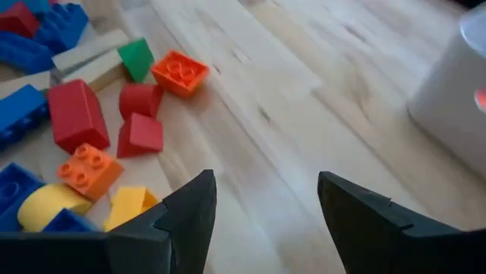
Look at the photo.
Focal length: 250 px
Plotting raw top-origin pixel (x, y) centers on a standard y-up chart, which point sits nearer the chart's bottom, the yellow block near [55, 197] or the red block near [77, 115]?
the red block
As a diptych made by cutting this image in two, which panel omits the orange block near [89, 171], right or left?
right
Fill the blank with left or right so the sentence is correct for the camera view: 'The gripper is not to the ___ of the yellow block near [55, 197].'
left
